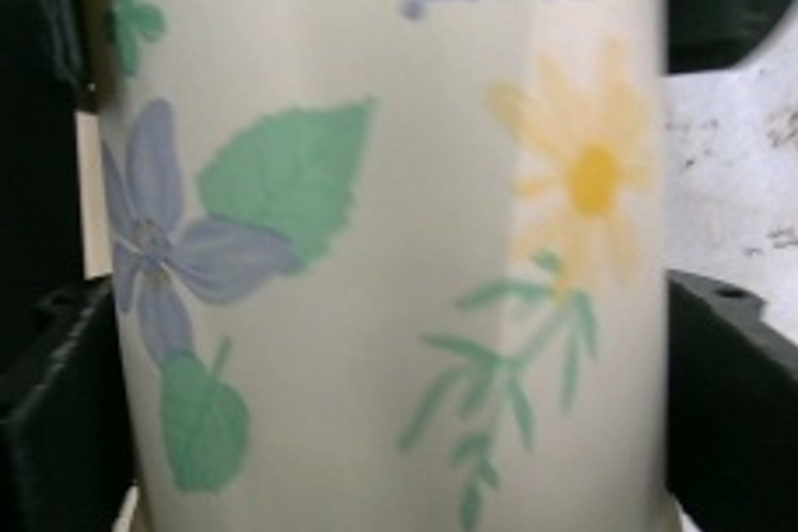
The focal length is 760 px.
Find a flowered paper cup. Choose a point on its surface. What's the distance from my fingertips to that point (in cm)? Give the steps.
Where the fingertips would meet: at (388, 407), depth ≈ 11.2 cm
Flowered paper cup: at (383, 124), depth ≈ 6.4 cm
Ahead = object depth - fingertip depth = 6.4 - 11.2 = -4.8 cm
Right of the fingertips ≈ -0.4 cm
Down from the fingertips ≈ -2.7 cm
Distance = √(ahead² + right² + down²) = √((-4.8)² + (-0.4)² + (-2.7)²) = 5.5 cm
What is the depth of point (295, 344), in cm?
7.1
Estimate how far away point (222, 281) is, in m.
0.072
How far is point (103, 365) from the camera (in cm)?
9.4
